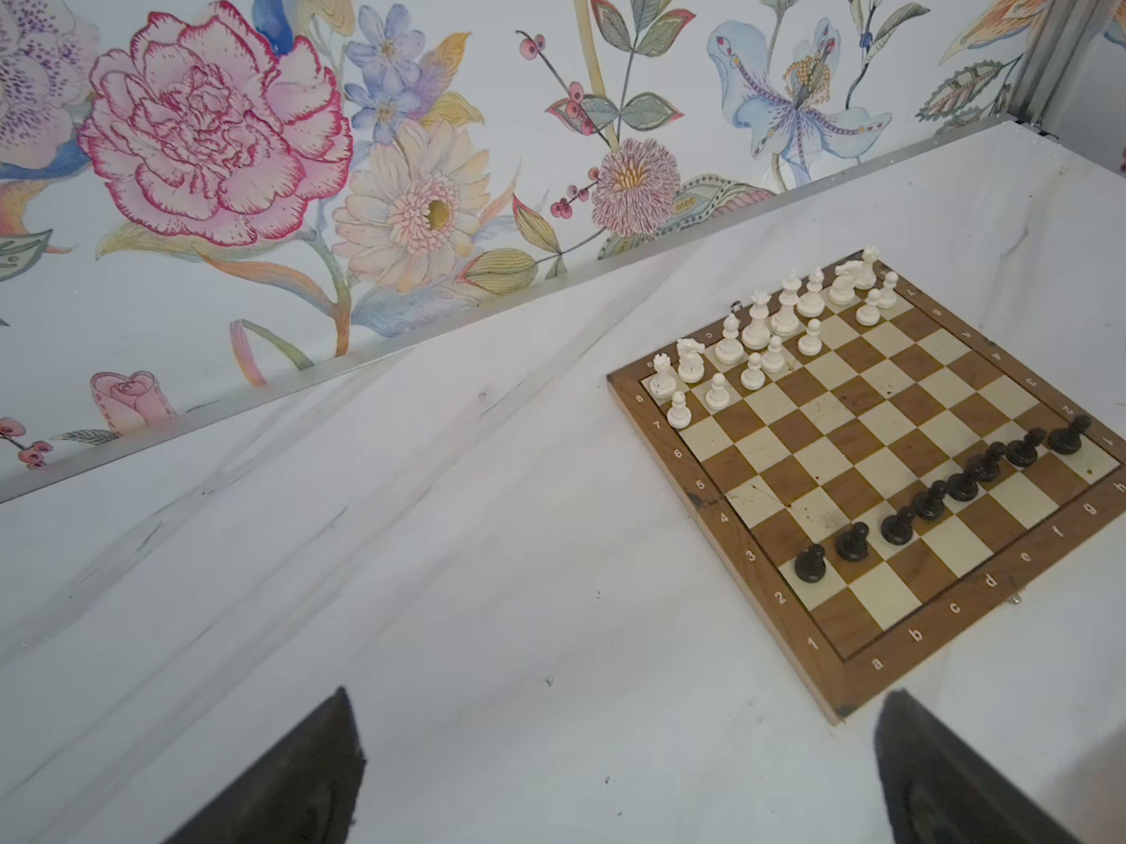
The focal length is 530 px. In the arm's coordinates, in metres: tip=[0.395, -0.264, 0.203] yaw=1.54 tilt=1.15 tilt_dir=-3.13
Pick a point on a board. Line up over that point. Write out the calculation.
Board: at (872, 417)
Where the gripper would land: (653, 826)
Offset right in the picture ≈ 0.150 m
Offset up in the picture ≈ 0.197 m
Picture right, in the arm's axes = (cos(yaw), sin(yaw)) = (cos(1.54), sin(1.54)) = (0.031, 1.000)
Picture up, in the arm's axes = (-sin(yaw), cos(yaw)) = (-1.000, 0.031)
Move = offset right × picture right + offset up × picture up = 0.150 × (0.031, 1.000) + 0.197 × (-1.000, 0.031) = (-0.192, 0.156) m
Goal = tip + move = (0.395, -0.264) + (-0.192, 0.156) = (0.203, -0.108) m
Distance to move = √((-0.192)² + 0.156²) = 0.247 m
Lined up before moving (within 0.02 m)? 0.247 ≥ 0.02, so no
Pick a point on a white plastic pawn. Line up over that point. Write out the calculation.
White plastic pawn: at (808, 344)
Where the gripper would land: (653, 826)
Offset right in the picture ≈ 0.122 m
Offset up in the picture ≈ 0.255 m
Picture right, in the arm's axes = (cos(yaw), sin(yaw)) = (cos(1.54), sin(1.54)) = (0.031, 1.000)
Picture up, in the arm's axes = (-sin(yaw), cos(yaw)) = (-1.000, 0.031)
Move = offset right × picture right + offset up × picture up = 0.122 × (0.031, 1.000) + 0.255 × (-1.000, 0.031) = (-0.251, 0.130) m
Goal = tip + move = (0.395, -0.264) + (-0.251, 0.130) = (0.144, -0.134) m
Distance to move = √((-0.251)² + 0.130²) = 0.283 m
Lined up before moving (within 0.02 m)? 0.283 ≥ 0.02, so no
